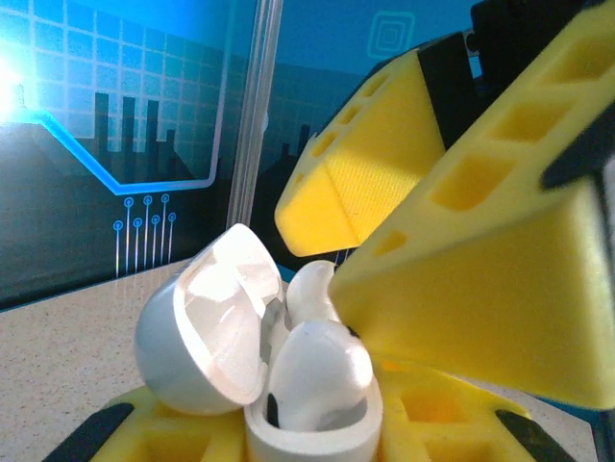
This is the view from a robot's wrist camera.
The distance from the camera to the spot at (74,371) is 0.422 m.
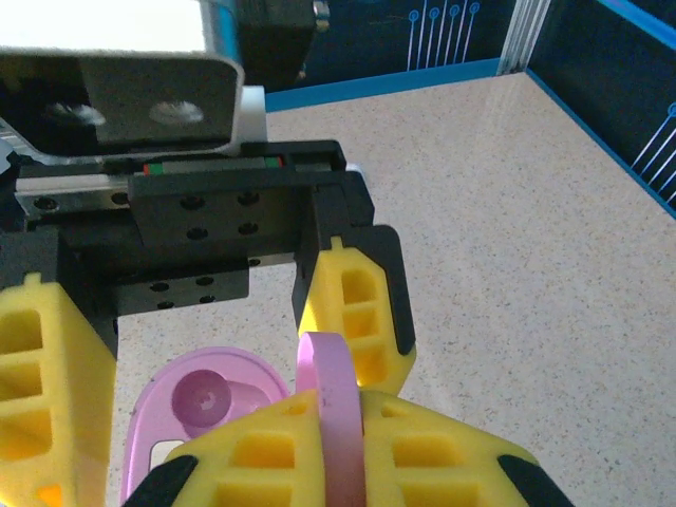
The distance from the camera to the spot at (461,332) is 0.435 m.
